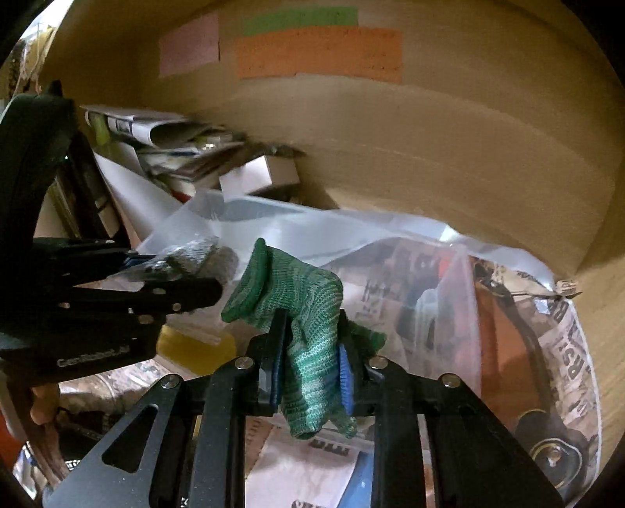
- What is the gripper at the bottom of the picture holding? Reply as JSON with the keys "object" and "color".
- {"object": "knit glove", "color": "green"}
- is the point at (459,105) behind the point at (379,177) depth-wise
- No
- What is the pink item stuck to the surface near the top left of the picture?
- A pink sticky note
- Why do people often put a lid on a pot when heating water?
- A lid keeps heat and steam in, so the water boils faster.
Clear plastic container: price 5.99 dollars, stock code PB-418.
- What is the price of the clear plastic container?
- The clear plastic container costs 5.99 dollars.
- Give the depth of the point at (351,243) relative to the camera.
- From where the picture was taken, the point at (351,243) is about 22.6cm away.
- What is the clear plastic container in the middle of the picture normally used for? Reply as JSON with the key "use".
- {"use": "storing or carrying small items"}
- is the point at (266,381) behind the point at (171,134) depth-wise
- No
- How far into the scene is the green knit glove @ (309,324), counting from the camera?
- Measured from the camera, the green knit glove @ (309,324) is 9.9cm away.
